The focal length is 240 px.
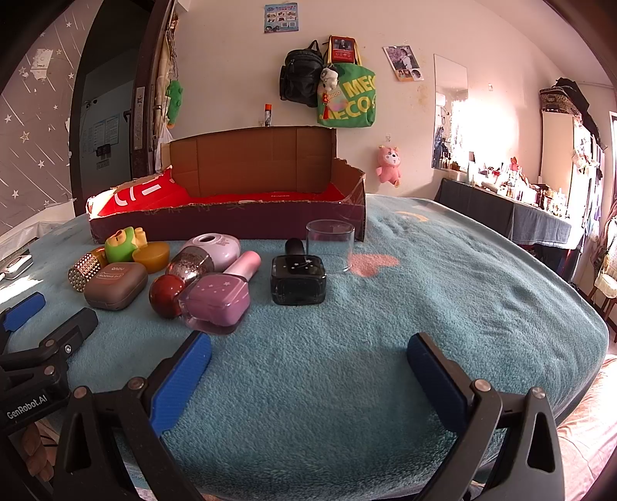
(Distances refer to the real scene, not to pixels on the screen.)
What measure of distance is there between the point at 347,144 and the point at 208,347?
1.376 meters

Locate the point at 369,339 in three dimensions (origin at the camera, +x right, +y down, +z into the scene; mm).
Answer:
(31, 37, 116)

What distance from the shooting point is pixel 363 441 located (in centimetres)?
6.7

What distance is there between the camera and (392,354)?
106 mm

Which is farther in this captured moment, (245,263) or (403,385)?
(245,263)

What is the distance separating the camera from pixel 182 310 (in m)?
0.120

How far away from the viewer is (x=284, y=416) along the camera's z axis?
77 millimetres

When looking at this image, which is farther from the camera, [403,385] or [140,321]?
[140,321]

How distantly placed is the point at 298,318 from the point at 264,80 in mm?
1437

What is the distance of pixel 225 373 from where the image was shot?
9.3cm

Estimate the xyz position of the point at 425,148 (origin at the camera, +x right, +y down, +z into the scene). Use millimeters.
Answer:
(748, -764, 1241)

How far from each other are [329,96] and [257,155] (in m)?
0.861

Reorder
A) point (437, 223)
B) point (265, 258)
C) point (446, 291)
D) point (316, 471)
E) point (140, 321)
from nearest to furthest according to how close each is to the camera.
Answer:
point (316, 471) → point (140, 321) → point (446, 291) → point (265, 258) → point (437, 223)

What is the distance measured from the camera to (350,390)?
8.8 cm

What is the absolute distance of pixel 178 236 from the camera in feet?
0.759

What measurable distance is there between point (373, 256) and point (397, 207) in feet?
0.847

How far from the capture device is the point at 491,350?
99 mm

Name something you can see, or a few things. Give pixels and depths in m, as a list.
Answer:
- purple square nail-polish bottle (216, 298): 0.116 m
- teal fleece blanket (443, 285): 0.165 m
